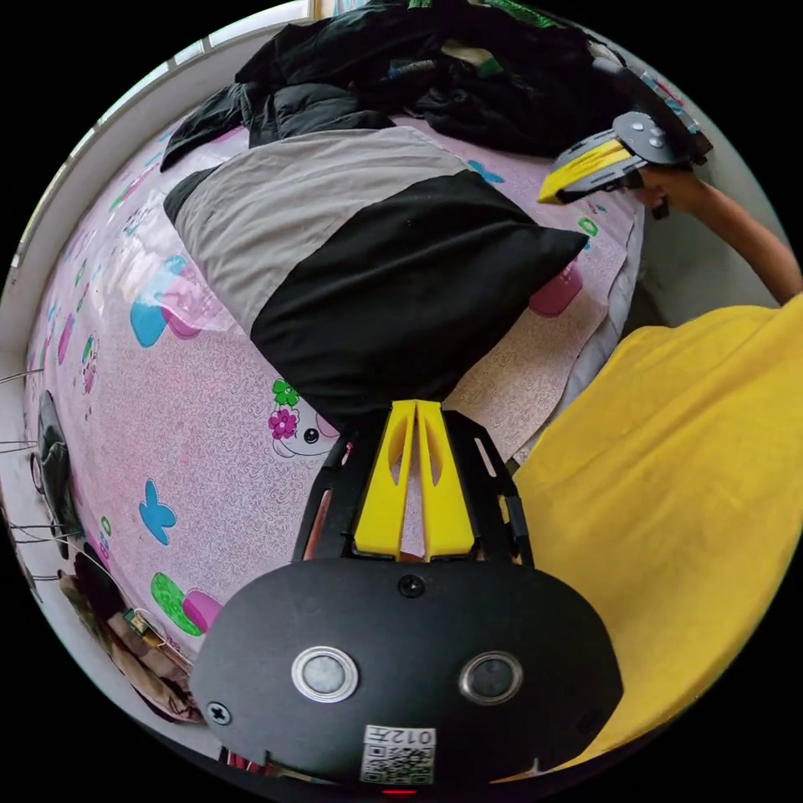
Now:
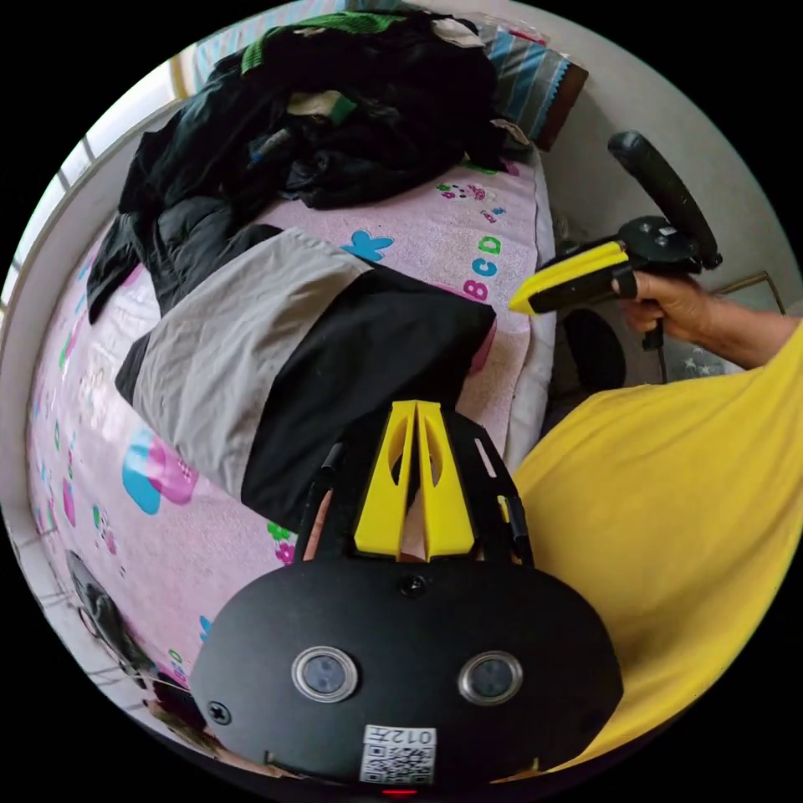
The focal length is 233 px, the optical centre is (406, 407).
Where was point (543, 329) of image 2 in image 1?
[615, 315]
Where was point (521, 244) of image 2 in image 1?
[614, 240]
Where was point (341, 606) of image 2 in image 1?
on the gripper
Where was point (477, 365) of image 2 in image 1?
[555, 309]
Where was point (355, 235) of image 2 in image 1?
[469, 163]
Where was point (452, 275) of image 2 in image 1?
hidden
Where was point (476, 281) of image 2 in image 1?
hidden
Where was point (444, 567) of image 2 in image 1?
on the gripper
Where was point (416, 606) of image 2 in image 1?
on the gripper
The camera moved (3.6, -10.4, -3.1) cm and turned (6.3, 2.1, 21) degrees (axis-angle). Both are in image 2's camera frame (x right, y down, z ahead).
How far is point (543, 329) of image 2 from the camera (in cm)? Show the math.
Match in image 1: (615, 315)
Lens distortion: too large to triangulate
Estimated depth ~ 34.4 cm
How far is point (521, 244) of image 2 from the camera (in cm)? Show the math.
Match in image 1: (614, 240)
Lens distortion: too large to triangulate
Estimated depth ~ 37.0 cm
